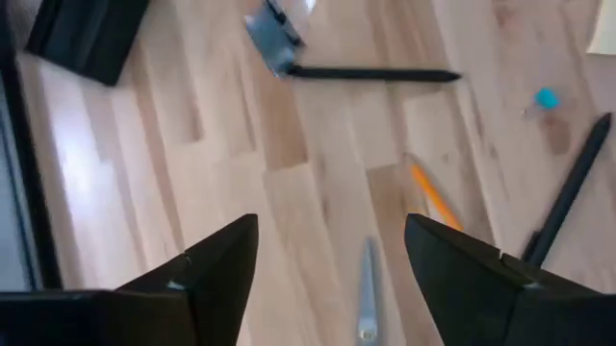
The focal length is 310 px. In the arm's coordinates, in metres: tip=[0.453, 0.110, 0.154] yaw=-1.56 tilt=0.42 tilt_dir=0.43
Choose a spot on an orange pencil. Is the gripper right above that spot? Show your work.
Orange pencil: pixel (420, 177)
Going straight down, the gripper lands at: (357, 204)
Gap right in the picture ≈ 0.052 m
Gap up in the picture ≈ 0.022 m
Picture right, in the arm's axes = (cos(yaw), sin(yaw)) = (cos(-1.56), sin(-1.56)) = (0.011, -1.000)
Picture up, in the arm's axes = (-sin(yaw), cos(yaw)) = (1.000, 0.011)
Move = gap right × picture right + gap up × picture up = 0.052 × (0.011, -1.000) + 0.022 × (1.000, 0.011) = (0.023, -0.052) m
Target = tip + move = (0.453, 0.110) + (0.023, -0.052) = (0.476, 0.058) m
Length of the move = √(0.023² + (-0.052)²) = 0.057 m
Lined up (within 0.02 m)? 0.057 ≥ 0.02, so no
